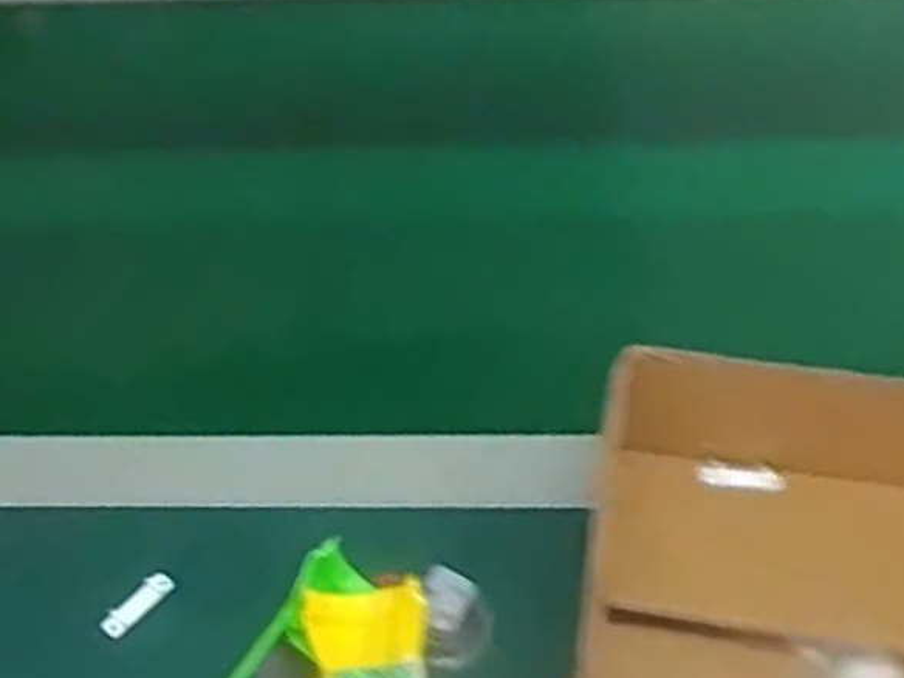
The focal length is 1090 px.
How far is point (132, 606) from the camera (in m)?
0.510
